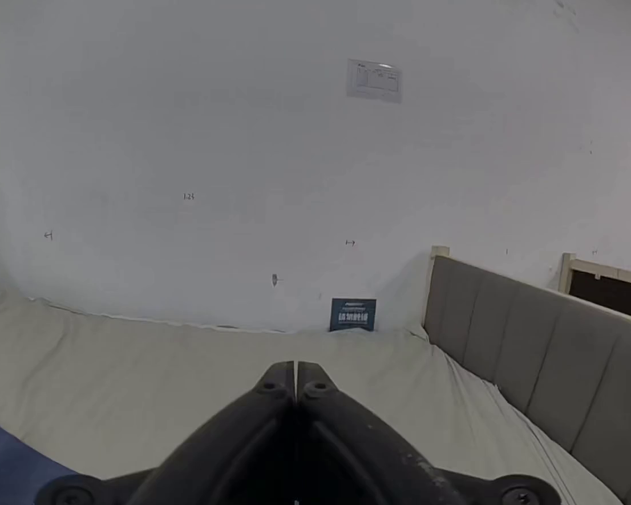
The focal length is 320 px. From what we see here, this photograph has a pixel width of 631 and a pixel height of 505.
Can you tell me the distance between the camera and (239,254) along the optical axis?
3.809ft

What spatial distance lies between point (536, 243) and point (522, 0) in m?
1.316

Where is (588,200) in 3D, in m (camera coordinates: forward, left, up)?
(1.347, -1.494, 0.244)

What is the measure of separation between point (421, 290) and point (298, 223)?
56.9 centimetres

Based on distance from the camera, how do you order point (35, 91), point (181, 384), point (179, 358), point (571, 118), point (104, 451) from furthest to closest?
point (571, 118)
point (35, 91)
point (179, 358)
point (181, 384)
point (104, 451)

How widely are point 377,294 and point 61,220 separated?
131.5cm

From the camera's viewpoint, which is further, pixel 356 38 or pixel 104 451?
pixel 356 38

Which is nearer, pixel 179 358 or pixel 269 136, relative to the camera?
pixel 179 358

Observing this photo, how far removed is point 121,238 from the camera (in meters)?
1.091

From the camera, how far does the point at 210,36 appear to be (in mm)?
1017

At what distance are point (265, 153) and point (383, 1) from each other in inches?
33.46

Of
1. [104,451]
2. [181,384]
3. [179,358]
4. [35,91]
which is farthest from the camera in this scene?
[35,91]

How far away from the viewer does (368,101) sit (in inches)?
44.91

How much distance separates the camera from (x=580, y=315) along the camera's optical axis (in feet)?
1.586

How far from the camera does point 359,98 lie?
1.134 m

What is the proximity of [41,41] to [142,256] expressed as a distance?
1140 mm

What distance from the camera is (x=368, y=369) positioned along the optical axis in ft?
2.861

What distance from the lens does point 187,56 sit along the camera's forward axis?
3.342 ft

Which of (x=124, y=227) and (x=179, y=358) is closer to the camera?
(x=179, y=358)

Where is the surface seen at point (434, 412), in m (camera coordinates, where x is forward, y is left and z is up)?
(0.644, -0.266, -0.362)

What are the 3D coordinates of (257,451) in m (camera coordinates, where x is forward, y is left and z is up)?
(0.067, 0.013, -0.047)

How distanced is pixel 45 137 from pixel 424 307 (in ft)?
5.577

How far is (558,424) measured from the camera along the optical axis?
1.518 ft
